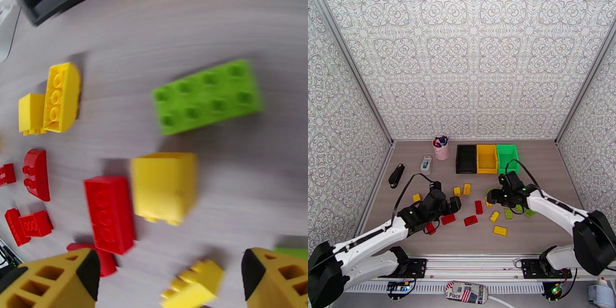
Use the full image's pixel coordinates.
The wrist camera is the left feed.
| the red brick at <109, 212> horizontal side vs hand | left |
| alignment offset from the gripper axis to the long green brick at <207, 96> | right by 1.6 centimetres / up by 6.1 centimetres |
| the yellow brick at <164, 186> forward offset from fingertips along the approach axis | 4.2 centimetres |
| the yellow brick at <164, 186> offset from gripper (L/R) | left by 0.8 centimetres |
| the long green brick at <207, 96> axial distance ahead of gripper | 6.3 centimetres |
